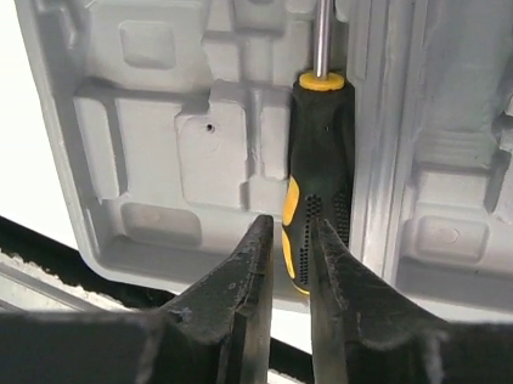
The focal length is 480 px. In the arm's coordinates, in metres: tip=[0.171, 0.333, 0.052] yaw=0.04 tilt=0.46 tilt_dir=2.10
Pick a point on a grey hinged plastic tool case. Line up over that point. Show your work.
Grey hinged plastic tool case: at (509, 6)
Spot straight below the gripper: (300, 199)
Error right in the picture ≈ 0.059 m
Error up in the picture ≈ 0.063 m
Picture right, in the arm's axes = (cos(yaw), sin(yaw)) = (cos(0.04), sin(0.04)) = (0.999, 0.040)
Picture up, in the arm's axes = (-sin(yaw), cos(yaw)) = (-0.040, 0.999)
Move = error right · picture right + error up · picture up = 0.059 · (0.999, 0.040) + 0.063 · (-0.040, 0.999) = (0.056, 0.065) m
Goal = tip + move = (0.171, 0.333) + (0.056, 0.065) = (0.227, 0.398) m
Length of the move = √(0.056² + 0.065²) = 0.086 m
Lined up before the move (within 0.02 m)? 0.086 ≥ 0.02, so no
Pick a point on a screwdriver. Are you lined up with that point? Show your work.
Screwdriver: at (321, 145)
Spot straight below the gripper: (300, 199)
Error right in the picture ≈ 0.007 m
Error up in the picture ≈ 0.021 m
Picture right, in the arm's axes = (cos(yaw), sin(yaw)) = (cos(0.04), sin(0.04)) = (0.999, 0.040)
Picture up, in the arm's axes = (-sin(yaw), cos(yaw)) = (-0.040, 0.999)
Move = error right · picture right + error up · picture up = 0.007 · (0.999, 0.040) + 0.021 · (-0.040, 0.999) = (0.006, 0.021) m
Goal = tip + move = (0.171, 0.333) + (0.006, 0.021) = (0.177, 0.354) m
Length of the move = √(0.006² + 0.021²) = 0.022 m
Lined up (within 0.02 m)? 0.022 ≥ 0.02, so no
